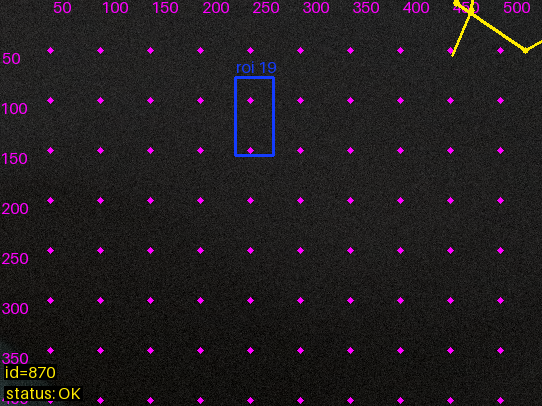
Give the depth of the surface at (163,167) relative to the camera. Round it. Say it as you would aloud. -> Eighteen centimetres
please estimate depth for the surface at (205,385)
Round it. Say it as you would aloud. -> Eighteen centimetres
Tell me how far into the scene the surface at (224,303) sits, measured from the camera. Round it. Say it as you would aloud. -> Eighteen centimetres
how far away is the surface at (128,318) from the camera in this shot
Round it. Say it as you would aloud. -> Eighteen centimetres
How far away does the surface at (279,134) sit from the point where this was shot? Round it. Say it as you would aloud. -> Seventeen centimetres
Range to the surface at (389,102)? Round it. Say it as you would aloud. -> Seventeen centimetres
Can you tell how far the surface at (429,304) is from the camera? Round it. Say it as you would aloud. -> Seventeen centimetres
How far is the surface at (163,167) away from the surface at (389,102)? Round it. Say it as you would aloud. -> Five centimetres
